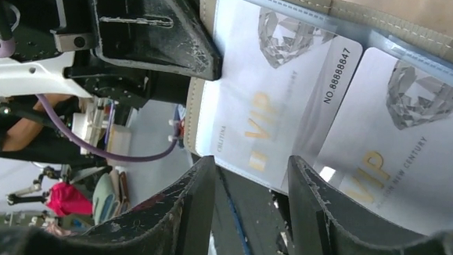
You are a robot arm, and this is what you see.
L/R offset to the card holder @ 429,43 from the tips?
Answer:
6.3 centimeters to the right.
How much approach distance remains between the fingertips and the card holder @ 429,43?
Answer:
1.4 centimeters forward.
